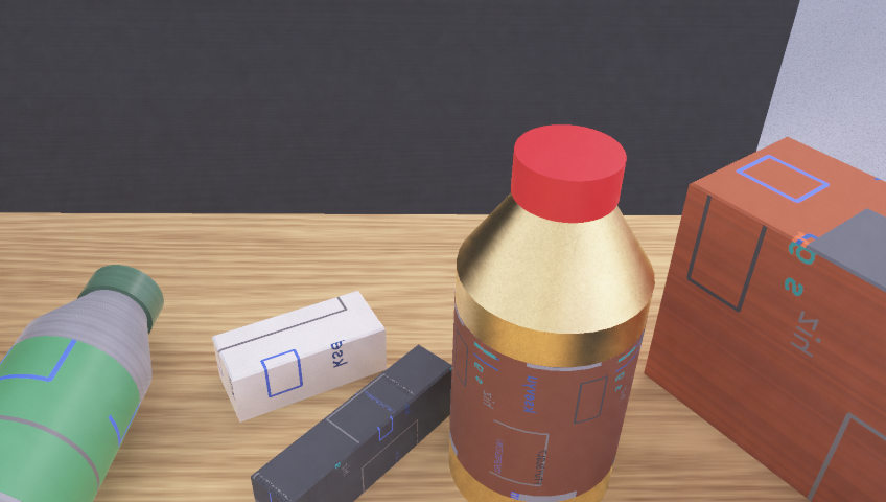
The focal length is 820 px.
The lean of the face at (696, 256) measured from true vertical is 0°.
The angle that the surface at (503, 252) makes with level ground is 57°.
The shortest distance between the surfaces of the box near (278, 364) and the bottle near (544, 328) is 4 centimetres.
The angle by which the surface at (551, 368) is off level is 89°.
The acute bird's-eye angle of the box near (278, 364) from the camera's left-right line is 28°.
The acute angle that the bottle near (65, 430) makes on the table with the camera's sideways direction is 86°.
